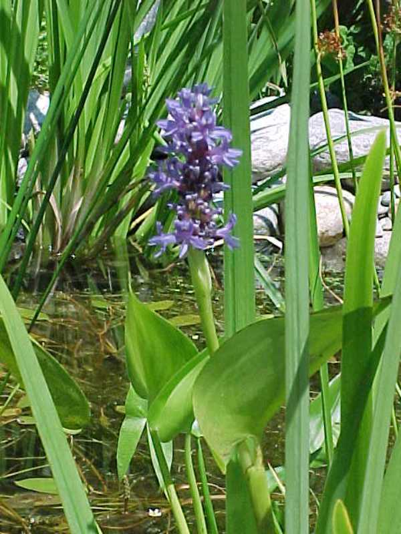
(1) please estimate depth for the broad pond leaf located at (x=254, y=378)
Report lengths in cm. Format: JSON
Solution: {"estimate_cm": 74.1}
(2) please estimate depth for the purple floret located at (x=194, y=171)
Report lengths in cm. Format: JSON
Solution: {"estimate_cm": 72.5}
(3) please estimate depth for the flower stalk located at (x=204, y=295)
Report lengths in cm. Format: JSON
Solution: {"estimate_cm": 77.3}
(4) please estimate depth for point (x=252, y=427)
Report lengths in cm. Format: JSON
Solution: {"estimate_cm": 76.3}
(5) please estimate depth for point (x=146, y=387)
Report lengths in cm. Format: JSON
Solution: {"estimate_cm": 86.4}
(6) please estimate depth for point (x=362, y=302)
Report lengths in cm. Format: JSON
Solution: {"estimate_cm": 74.0}
